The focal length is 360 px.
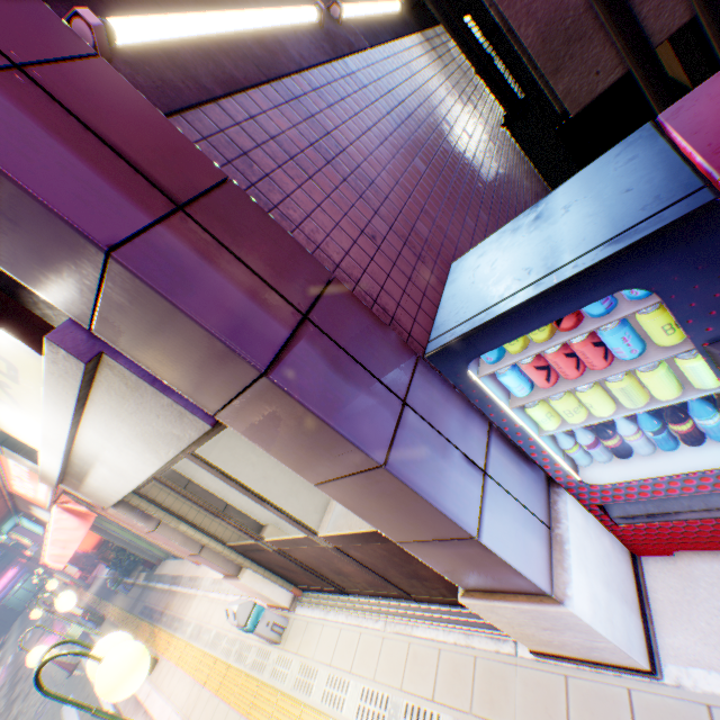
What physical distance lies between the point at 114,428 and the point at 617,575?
3.02 m

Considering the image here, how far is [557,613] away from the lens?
5.86 feet

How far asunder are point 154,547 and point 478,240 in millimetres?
12650

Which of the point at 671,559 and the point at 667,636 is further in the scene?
the point at 671,559

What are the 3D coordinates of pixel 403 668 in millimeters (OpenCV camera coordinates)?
(367, 2615, 3049)

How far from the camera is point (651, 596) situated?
85.4 inches

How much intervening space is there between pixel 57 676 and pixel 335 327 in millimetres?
18827

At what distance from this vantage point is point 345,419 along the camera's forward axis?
1.39 m

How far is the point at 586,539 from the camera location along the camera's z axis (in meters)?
2.04

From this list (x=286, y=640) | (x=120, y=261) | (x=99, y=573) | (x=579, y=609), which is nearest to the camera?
(x=120, y=261)

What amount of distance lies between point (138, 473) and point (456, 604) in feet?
8.88

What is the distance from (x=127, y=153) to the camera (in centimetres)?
125

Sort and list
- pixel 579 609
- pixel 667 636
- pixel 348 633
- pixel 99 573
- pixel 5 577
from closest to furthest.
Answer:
pixel 579 609
pixel 667 636
pixel 348 633
pixel 99 573
pixel 5 577

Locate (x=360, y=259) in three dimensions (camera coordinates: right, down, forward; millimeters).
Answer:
(3, -575, 2057)

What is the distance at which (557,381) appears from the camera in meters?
1.81

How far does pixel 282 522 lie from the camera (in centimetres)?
522

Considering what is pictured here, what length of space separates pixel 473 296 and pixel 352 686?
12.1ft

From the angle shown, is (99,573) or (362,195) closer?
(362,195)

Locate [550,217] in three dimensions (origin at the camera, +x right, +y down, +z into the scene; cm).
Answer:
(89, -67, 168)

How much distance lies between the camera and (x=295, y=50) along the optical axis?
8.27ft

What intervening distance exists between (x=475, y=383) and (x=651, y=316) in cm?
73

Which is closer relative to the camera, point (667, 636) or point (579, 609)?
point (579, 609)

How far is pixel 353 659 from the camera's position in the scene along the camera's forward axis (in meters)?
3.48
